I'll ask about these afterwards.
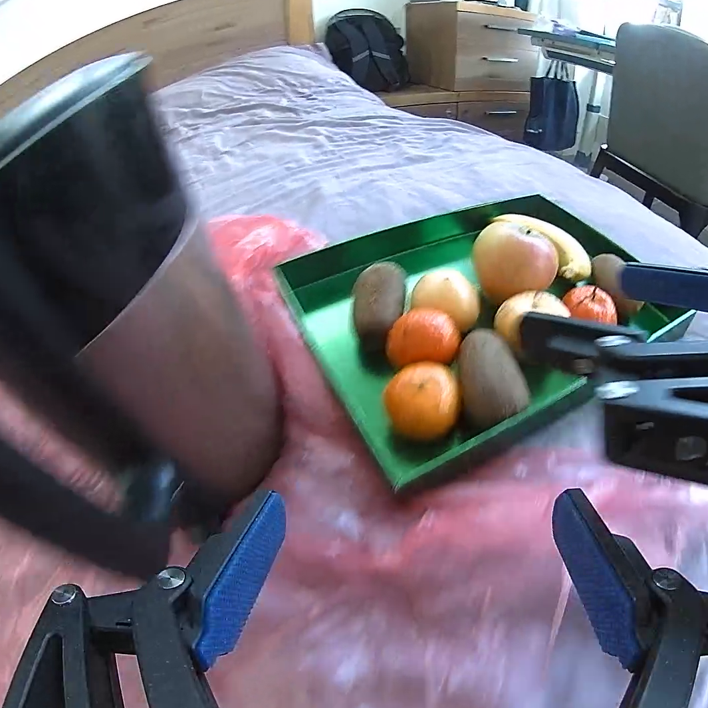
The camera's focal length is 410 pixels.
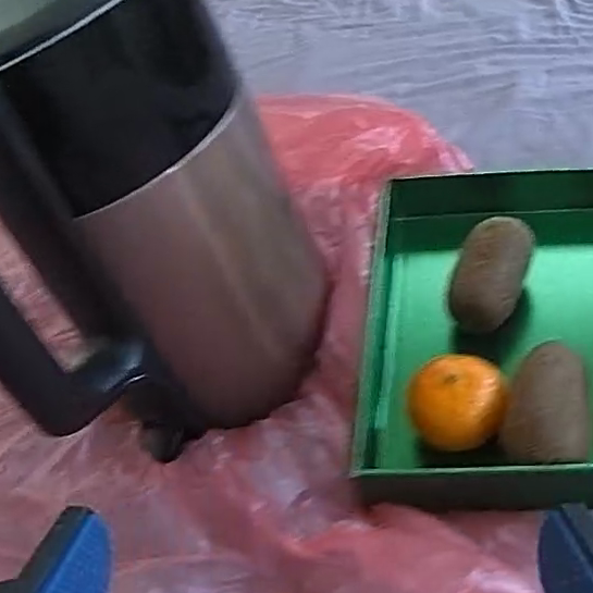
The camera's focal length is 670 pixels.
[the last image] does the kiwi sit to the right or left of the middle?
right
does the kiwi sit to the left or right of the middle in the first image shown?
right
